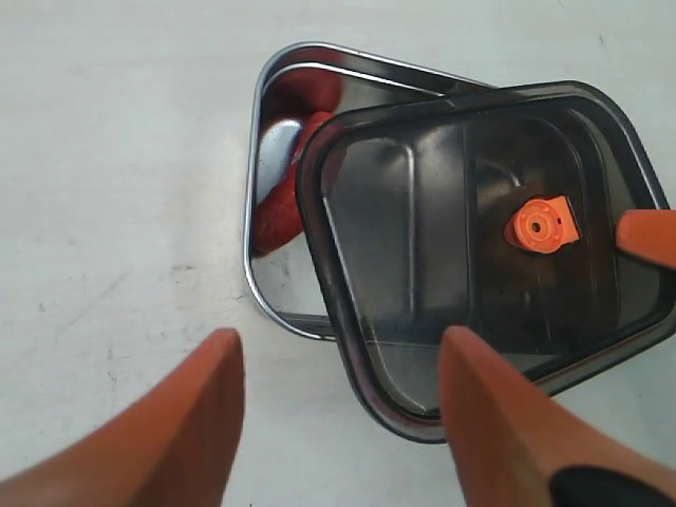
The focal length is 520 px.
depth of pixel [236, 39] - 31.0 centimetres
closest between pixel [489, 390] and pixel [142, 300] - pixel [489, 390]
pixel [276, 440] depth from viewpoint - 26.4 centimetres
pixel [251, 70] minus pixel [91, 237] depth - 5.5 centimetres
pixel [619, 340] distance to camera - 27.3 centimetres
